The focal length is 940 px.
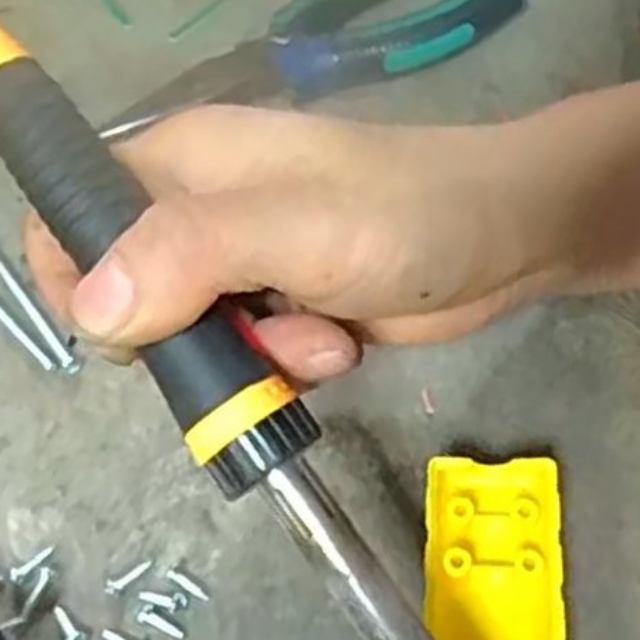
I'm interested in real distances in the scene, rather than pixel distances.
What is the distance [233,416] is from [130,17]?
234 millimetres

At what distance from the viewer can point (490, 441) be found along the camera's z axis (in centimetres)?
26.7

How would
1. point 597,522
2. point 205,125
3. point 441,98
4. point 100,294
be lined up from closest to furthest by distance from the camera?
point 100,294 < point 205,125 < point 597,522 < point 441,98

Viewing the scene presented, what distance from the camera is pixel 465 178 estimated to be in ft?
0.681

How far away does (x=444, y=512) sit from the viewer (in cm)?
23.2

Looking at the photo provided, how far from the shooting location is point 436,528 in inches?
9.06

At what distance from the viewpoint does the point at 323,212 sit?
0.189 meters

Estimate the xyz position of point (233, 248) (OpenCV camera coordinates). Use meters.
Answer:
(-0.017, -0.014, 0.183)

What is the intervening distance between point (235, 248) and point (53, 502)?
0.129 m

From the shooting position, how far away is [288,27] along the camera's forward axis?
334 mm

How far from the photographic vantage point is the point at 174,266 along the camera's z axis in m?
0.180

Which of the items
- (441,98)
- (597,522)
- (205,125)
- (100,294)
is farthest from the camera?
(441,98)

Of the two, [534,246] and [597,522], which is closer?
[534,246]

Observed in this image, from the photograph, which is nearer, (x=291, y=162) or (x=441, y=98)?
(x=291, y=162)

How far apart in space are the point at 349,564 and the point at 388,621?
0.046 ft

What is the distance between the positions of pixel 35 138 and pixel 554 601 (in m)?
0.157

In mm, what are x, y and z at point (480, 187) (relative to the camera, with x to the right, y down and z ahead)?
(36, -29, 207)

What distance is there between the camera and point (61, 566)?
26.5 cm

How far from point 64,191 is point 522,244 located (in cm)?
10.1

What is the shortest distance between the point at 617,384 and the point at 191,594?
13.4cm

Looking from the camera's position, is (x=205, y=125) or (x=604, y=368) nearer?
(x=205, y=125)

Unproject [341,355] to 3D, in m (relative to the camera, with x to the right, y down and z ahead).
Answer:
(0.005, 0.008, 0.208)

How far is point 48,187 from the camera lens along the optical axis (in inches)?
7.92
